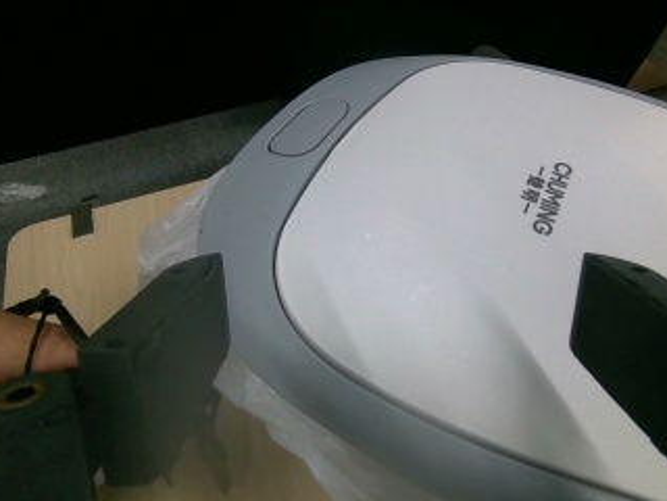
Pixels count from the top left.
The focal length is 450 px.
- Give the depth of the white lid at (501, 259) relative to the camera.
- Around 5.5 in.
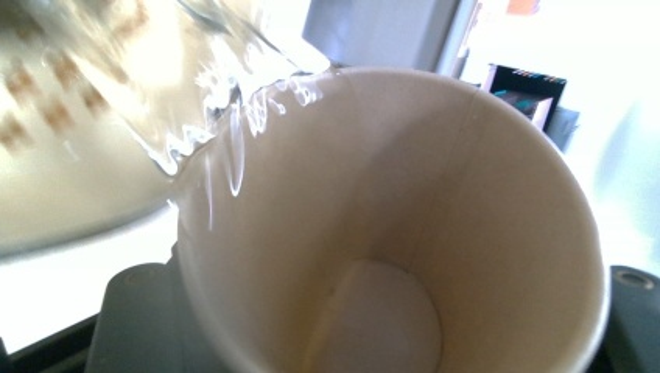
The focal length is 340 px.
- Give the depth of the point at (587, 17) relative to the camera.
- Around 42.9 in.
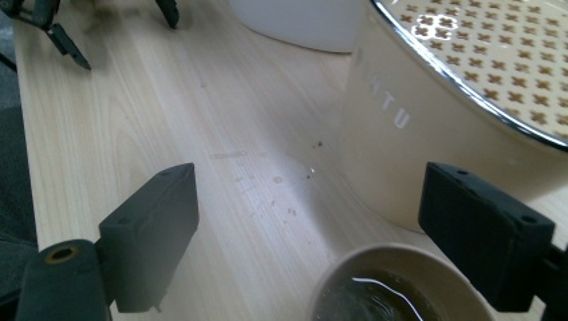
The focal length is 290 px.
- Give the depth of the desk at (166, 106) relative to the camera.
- Around 10.1 in.
